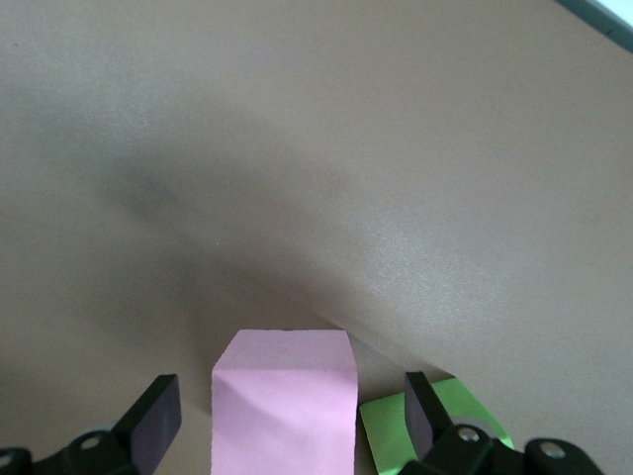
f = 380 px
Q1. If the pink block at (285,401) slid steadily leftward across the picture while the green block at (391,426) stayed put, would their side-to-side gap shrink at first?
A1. no

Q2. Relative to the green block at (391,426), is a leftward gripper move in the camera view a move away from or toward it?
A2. away from

